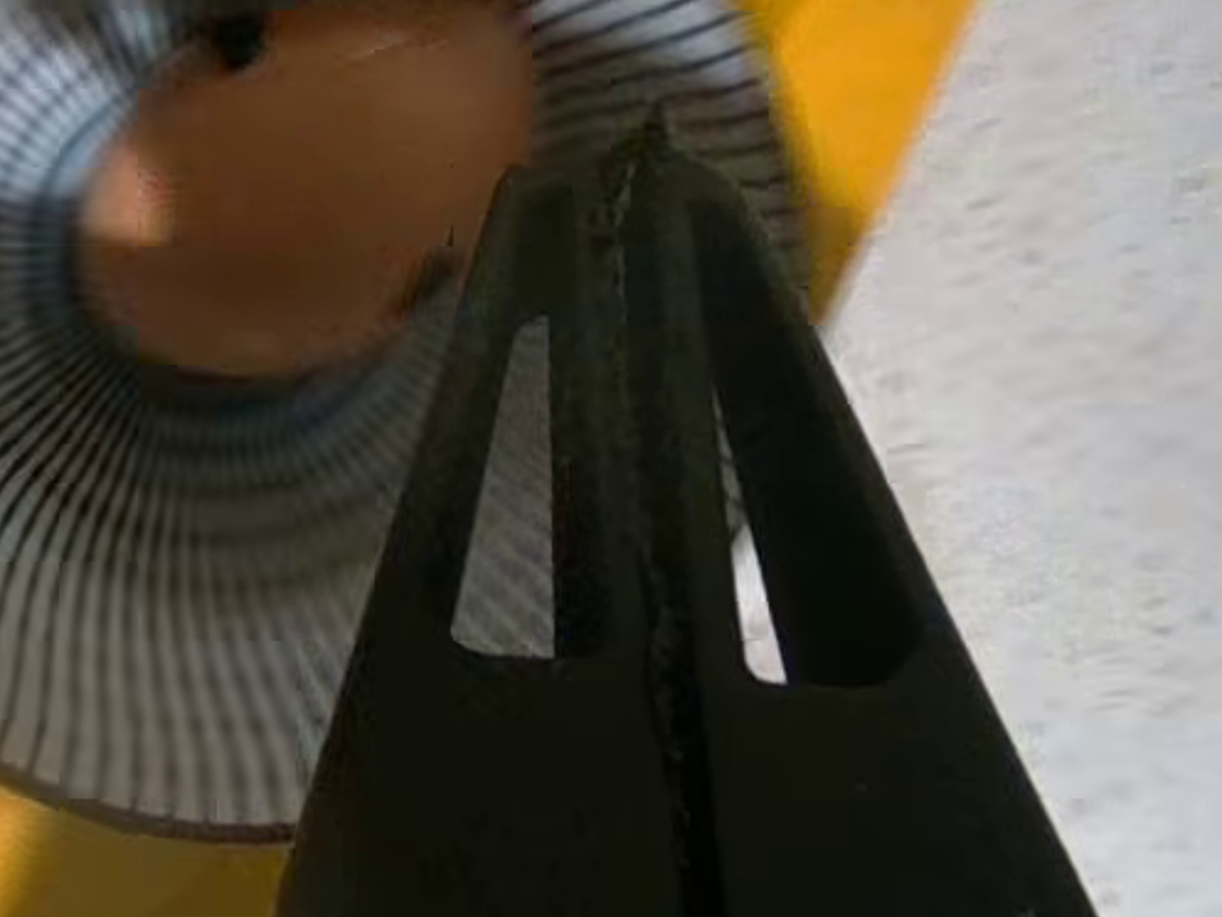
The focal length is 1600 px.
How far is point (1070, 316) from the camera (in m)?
0.259
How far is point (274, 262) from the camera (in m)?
0.179
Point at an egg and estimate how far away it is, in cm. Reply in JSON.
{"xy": [304, 168], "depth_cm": 17.5}
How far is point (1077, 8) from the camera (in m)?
0.254
